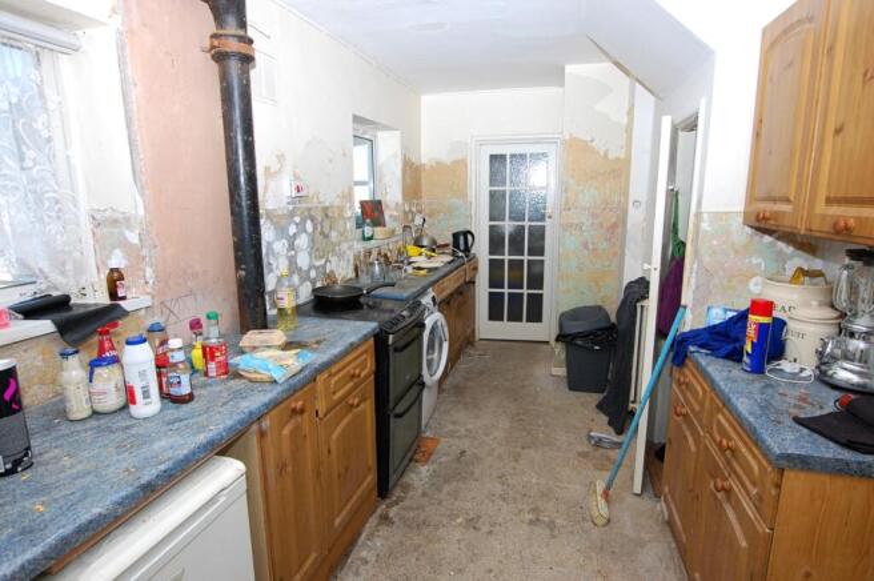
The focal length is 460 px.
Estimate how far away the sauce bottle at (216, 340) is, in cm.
150.8
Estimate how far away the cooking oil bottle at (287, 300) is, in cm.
205.5
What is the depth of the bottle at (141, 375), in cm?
120.5
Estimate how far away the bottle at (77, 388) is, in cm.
122.4
